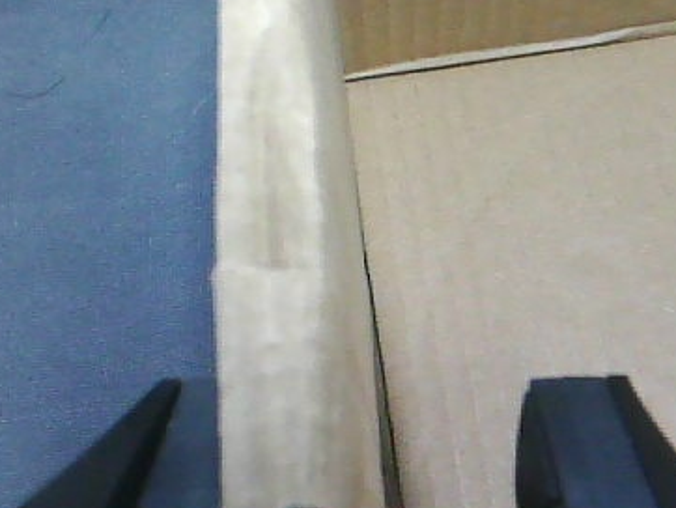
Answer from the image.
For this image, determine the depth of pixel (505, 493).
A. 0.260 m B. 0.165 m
A.
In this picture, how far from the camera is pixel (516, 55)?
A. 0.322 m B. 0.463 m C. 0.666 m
A.
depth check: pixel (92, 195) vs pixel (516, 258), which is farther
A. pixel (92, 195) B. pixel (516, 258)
A.
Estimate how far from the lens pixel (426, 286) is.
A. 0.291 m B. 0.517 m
A.
